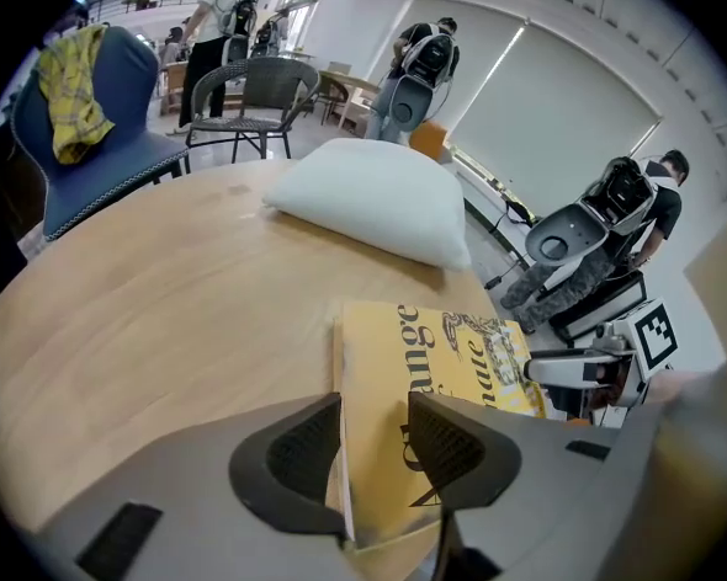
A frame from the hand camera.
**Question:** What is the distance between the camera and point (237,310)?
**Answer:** Roughly 13.2 cm.

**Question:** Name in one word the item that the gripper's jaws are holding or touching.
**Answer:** Book

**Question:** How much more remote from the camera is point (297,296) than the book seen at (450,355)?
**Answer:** Roughly 3.4 cm.

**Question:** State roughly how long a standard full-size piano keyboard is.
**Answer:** About 1.2 metres

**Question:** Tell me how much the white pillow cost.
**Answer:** I can't tell its price from the photo.

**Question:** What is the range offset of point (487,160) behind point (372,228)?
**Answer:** Roughly 151.1 cm.

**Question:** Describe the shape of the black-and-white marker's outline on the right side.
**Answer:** The marker is square.

